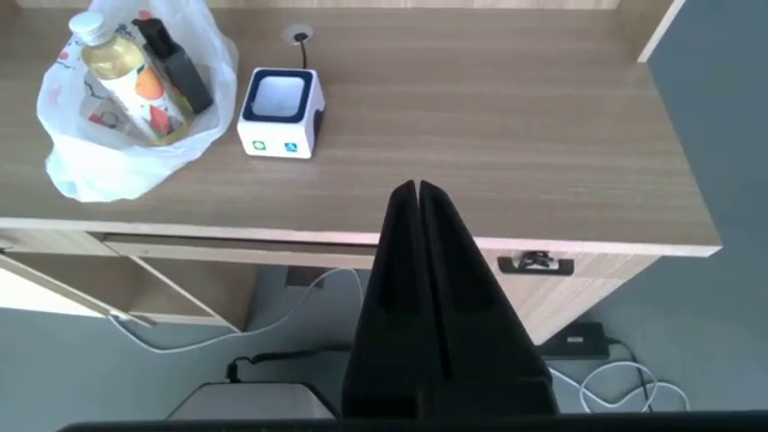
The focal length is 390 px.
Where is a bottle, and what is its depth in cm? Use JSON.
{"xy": [113, 55], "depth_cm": 46.2}
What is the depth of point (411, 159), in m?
0.542
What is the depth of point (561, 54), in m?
0.648
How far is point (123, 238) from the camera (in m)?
0.602
